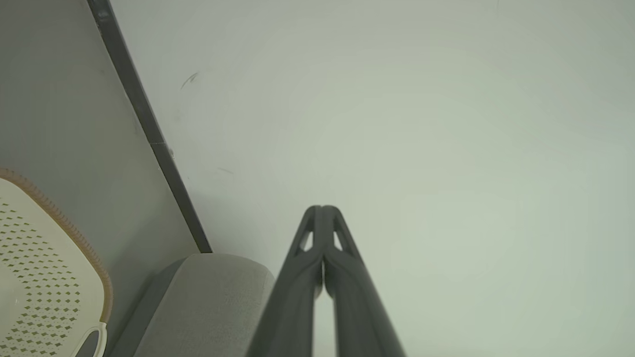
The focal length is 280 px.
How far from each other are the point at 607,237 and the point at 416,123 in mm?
720

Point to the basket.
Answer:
(26, 274)

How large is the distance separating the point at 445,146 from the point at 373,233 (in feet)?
1.134

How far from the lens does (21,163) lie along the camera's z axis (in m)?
0.493

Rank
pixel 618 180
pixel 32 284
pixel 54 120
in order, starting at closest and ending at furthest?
pixel 32 284 → pixel 54 120 → pixel 618 180

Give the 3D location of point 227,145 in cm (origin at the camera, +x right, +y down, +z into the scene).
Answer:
(-24.9, -9.2, 79.6)

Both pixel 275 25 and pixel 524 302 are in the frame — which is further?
pixel 524 302

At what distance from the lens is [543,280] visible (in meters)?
0.954

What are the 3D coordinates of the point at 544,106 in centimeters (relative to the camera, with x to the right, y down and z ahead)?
(54.1, -17.2, 64.6)

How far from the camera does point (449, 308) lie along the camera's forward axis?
1.065m

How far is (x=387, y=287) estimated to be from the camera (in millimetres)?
1020

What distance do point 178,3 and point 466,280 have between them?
1.196m

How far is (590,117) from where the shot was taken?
0.630 meters

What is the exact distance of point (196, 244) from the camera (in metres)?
1.060

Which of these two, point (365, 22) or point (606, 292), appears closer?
point (365, 22)

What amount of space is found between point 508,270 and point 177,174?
1155 mm

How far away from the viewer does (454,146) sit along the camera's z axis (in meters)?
0.760

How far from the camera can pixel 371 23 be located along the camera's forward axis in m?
0.654
